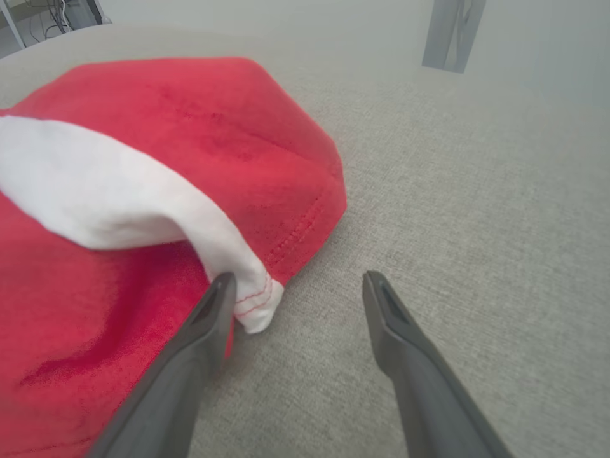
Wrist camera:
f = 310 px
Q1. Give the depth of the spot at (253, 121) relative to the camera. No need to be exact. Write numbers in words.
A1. ten centimetres

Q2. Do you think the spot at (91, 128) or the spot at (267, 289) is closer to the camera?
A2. the spot at (91, 128)

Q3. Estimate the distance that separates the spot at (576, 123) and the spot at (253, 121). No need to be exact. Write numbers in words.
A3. twenty-two centimetres

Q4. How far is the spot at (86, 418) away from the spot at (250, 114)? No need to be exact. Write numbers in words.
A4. ten centimetres

